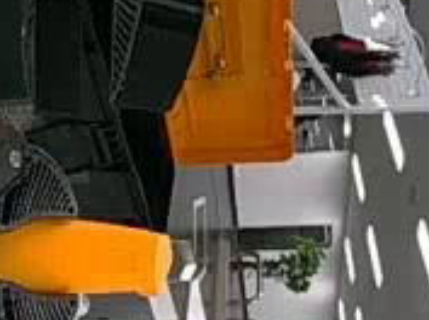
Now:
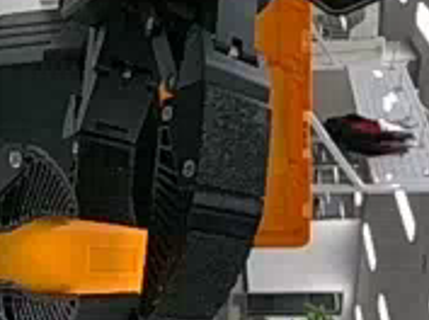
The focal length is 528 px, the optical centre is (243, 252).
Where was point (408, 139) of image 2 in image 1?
[394, 58]
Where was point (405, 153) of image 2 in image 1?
[391, 74]
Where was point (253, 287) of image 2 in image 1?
[243, 222]
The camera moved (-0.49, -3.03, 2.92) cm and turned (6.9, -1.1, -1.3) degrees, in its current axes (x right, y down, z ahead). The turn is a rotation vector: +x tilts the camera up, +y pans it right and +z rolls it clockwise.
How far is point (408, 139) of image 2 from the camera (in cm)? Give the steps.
In image 1: (394, 58)
Lens distortion: small
Without the rotation = (394, 58) rotated by (-6.9, 1.1, 1.3) degrees = (403, 130)
Disparity in y = 130 - 139 = -9 px, too small to triangulate
Depth ~ 142.1 cm
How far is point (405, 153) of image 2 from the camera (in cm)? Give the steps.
In image 1: (391, 74)
Lens distortion: small
Without the rotation = (391, 74) rotated by (-6.9, 1.1, 1.3) degrees = (400, 145)
Disparity in y = 145 - 153 = -8 px, too small to triangulate
Depth ~ 140.6 cm
